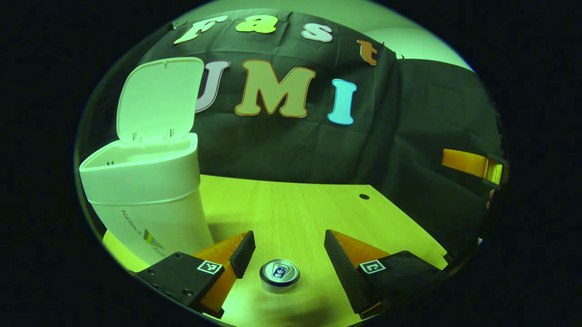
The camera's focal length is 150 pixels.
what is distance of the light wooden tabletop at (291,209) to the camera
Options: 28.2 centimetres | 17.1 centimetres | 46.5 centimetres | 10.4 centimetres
46.5 centimetres
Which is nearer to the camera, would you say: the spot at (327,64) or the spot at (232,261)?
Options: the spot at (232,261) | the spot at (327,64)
the spot at (232,261)
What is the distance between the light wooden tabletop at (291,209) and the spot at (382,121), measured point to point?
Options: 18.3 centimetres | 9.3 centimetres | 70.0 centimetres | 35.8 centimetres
70.0 centimetres
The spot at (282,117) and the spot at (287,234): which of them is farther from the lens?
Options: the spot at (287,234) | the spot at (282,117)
the spot at (282,117)
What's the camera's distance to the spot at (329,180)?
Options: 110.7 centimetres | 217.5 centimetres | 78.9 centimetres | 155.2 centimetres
78.9 centimetres
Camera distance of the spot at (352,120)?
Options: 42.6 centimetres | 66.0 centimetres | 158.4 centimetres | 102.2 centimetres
66.0 centimetres
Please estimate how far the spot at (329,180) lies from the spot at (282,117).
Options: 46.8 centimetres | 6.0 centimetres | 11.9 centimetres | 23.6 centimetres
46.8 centimetres
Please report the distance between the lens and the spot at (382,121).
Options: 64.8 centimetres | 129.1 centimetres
64.8 centimetres
